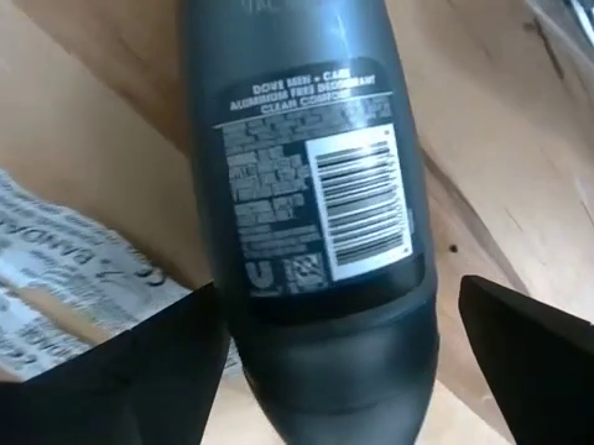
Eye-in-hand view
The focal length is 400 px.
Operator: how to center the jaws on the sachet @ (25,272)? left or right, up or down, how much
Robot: Left 84mm; up 9mm.
